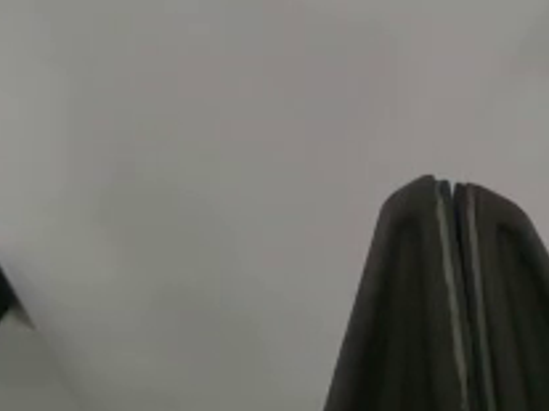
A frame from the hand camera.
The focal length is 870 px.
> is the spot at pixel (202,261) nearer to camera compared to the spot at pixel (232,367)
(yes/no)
Yes.
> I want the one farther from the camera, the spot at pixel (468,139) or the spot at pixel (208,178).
The spot at pixel (208,178).
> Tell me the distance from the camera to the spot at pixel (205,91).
About 41.0 centimeters.
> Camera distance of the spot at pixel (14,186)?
About 52.9 centimeters.
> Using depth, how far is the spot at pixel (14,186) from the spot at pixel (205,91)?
About 17.3 centimeters.
